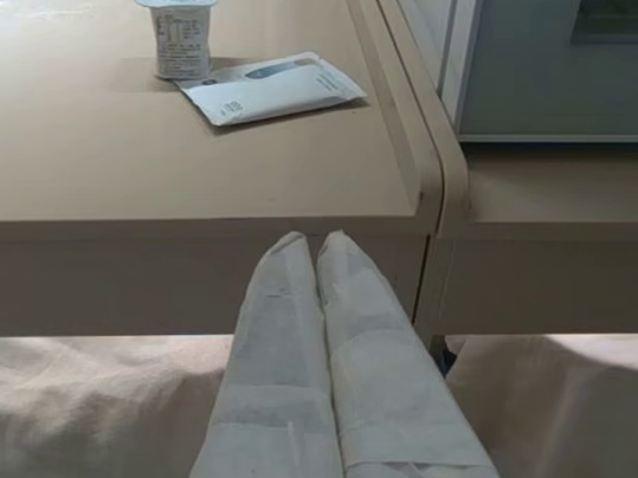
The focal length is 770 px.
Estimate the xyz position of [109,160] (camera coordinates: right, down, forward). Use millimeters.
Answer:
(-140, -52, 509)

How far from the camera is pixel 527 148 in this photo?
546mm

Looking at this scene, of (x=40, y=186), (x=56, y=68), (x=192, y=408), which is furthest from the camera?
(x=192, y=408)

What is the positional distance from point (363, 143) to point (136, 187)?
160mm

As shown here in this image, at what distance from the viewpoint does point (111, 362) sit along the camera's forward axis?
0.76 meters

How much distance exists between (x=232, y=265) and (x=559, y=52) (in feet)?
0.78

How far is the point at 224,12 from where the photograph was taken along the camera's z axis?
29.01 inches

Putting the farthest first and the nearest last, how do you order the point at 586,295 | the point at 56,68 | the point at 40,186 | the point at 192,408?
the point at 192,408 → the point at 56,68 → the point at 586,295 → the point at 40,186

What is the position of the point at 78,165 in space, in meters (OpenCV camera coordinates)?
(-0.159, -0.048, 0.501)

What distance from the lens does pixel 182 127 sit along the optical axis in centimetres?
55.0

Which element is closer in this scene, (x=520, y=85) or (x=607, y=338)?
(x=520, y=85)

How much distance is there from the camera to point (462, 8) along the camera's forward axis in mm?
502

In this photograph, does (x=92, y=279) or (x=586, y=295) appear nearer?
(x=92, y=279)

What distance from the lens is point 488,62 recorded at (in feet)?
1.63

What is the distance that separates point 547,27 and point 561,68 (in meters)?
0.03

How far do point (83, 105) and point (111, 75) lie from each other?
55 mm

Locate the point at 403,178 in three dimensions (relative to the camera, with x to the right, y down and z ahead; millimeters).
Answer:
(51, -37, 499)

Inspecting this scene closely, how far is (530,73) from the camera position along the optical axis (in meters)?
0.50

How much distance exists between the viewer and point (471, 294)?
0.52m

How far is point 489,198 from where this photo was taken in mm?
498

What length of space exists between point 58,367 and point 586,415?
0.53m

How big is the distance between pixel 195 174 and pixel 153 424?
13.04 inches

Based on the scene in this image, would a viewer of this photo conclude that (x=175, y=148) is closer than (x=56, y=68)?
Yes
